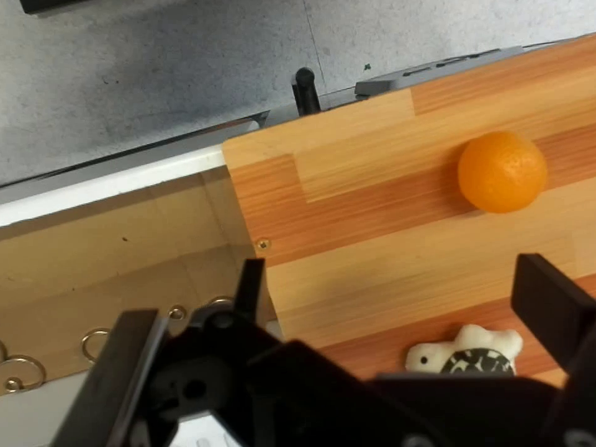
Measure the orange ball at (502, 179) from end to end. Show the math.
True size ≈ 4.1 cm
Opposite edges: (502, 131), (502, 212)
Apparent size = 212 - 131 = 81 px
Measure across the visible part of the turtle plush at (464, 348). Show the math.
True size ≈ 6.5 cm
Opposite edges: (410, 348), (520, 350)
Apparent size = √((520 - 410)² + (350 - 348)²) = 110 px
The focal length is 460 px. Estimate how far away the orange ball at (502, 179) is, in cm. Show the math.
Distance = focal length × true size / apparent size = 460 × 4.1 / 81 = 23.3 cm
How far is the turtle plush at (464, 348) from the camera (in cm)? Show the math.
Distance = focal length × true size / apparent size = 460 × 6.5 / 110 = 27.2 cm
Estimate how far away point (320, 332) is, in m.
0.293
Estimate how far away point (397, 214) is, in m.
0.269
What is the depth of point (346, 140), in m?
0.254
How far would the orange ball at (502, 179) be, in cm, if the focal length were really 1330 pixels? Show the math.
Distance = focal length × true size / apparent size = 1330 × 4.1 / 81 = 67.3 cm
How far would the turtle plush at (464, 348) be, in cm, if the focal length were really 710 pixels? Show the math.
Distance = focal length × true size / apparent size = 710 × 6.5 / 110 = 42.0 cm
